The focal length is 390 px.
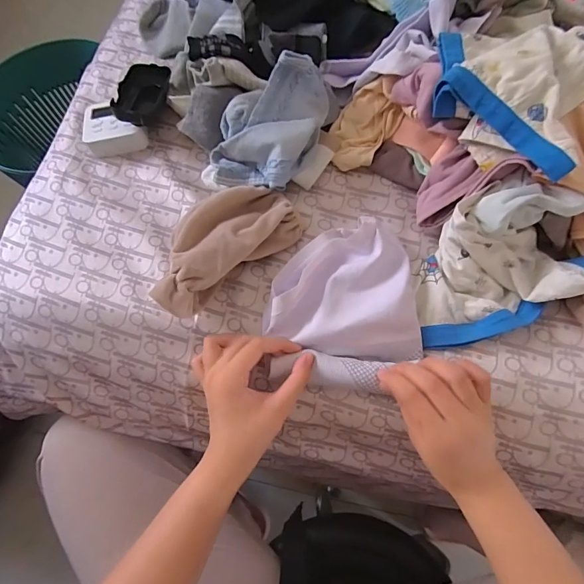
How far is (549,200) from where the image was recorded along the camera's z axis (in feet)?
1.131

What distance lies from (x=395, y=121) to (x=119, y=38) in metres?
0.413

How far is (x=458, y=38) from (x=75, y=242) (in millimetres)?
462

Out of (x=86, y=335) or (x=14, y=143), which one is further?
(x=14, y=143)

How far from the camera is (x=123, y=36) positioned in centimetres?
55.7

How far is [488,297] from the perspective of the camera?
0.393m

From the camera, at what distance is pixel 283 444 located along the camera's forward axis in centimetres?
44.2

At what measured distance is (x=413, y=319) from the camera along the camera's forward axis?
38.9 centimetres

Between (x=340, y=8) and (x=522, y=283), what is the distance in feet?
1.335

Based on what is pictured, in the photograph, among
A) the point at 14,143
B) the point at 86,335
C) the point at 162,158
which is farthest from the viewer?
the point at 14,143

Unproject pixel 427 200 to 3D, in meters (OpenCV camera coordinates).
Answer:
(0.142, -0.096, 0.410)

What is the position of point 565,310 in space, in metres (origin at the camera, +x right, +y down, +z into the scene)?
(0.278, 0.019, 0.396)

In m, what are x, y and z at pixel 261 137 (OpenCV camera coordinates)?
(-0.033, -0.164, 0.412)

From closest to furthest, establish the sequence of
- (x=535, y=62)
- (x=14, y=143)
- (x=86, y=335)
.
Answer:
(x=535, y=62) → (x=86, y=335) → (x=14, y=143)

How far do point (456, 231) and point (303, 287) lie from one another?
0.510ft

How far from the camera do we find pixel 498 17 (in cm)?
42.1

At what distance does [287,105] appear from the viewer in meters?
0.425

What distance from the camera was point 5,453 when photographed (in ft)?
2.550

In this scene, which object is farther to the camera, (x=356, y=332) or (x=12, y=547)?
(x=12, y=547)

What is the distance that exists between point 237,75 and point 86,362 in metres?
0.353

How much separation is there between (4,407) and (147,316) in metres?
0.272

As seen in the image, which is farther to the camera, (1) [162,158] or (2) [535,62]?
(1) [162,158]

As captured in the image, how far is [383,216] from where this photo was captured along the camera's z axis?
0.444m
